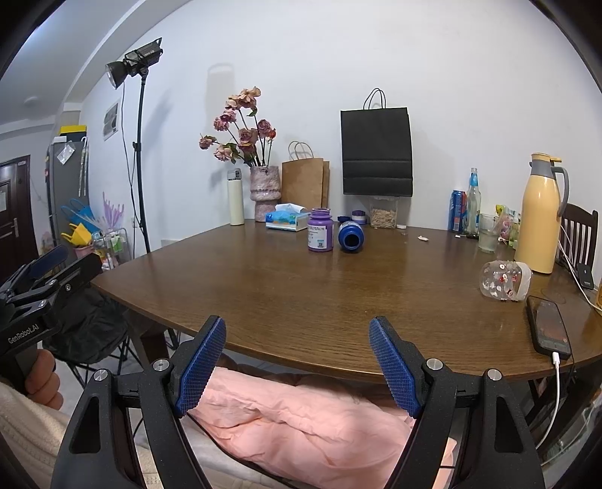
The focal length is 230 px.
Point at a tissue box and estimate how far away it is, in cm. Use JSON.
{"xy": [285, 219], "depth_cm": 77.4}
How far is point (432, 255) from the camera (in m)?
0.509
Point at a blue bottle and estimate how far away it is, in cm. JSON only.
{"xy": [350, 236], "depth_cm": 53.9}
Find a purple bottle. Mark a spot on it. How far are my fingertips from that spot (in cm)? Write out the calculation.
Where the fingertips would meet: pixel (299, 318), depth ≈ 12.9 cm
Purple bottle: pixel (320, 230), depth ≈ 53.5 cm
Ahead = object depth - fingertip depth = 53.5 - 12.9 = 40.6 cm
Right of the fingertips ≈ 5.1 cm
Down from the fingertips ≈ -9.3 cm
Total distance = √(ahead² + right² + down²) = √(40.6² + 5.1² + (-9.3)²) = 42.0 cm
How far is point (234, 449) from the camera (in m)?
0.209
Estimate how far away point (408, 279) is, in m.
0.390
